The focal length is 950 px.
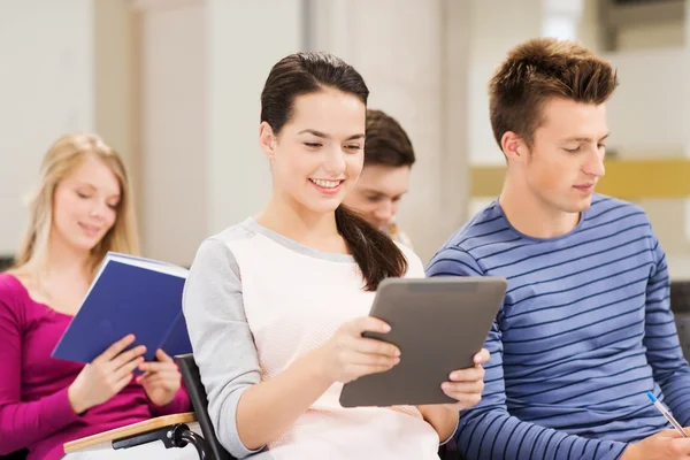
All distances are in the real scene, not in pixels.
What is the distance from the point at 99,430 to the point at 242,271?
3.02ft

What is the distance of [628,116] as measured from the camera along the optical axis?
5.04 metres

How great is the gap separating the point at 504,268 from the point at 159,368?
948 mm

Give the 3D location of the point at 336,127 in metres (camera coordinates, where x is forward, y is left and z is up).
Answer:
(1.77, 0.02, 0.19)

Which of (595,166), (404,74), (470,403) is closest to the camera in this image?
(470,403)

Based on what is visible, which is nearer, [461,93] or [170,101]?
[461,93]

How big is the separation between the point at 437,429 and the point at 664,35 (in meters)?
3.80

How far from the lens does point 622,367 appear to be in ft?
7.22

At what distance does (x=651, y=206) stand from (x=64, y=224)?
11.0 ft

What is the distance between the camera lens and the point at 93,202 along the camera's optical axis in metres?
2.63

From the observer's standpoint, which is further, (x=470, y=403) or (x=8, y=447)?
(x=8, y=447)

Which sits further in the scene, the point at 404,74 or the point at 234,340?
the point at 404,74

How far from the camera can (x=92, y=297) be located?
220 cm

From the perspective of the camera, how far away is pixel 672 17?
198 inches

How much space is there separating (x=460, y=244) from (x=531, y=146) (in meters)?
0.28

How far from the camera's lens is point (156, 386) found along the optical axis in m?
2.51

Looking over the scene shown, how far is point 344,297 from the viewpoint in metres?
1.76

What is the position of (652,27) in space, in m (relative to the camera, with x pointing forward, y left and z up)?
(5.11, -1.65, 1.09)

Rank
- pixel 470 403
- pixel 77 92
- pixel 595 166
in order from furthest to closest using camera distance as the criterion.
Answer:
pixel 77 92 → pixel 595 166 → pixel 470 403

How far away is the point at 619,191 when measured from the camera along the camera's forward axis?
5.00m

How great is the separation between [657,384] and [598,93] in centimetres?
72

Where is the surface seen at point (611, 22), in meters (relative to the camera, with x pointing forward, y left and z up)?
(5.19, -1.45, 1.13)

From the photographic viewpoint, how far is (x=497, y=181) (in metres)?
5.00
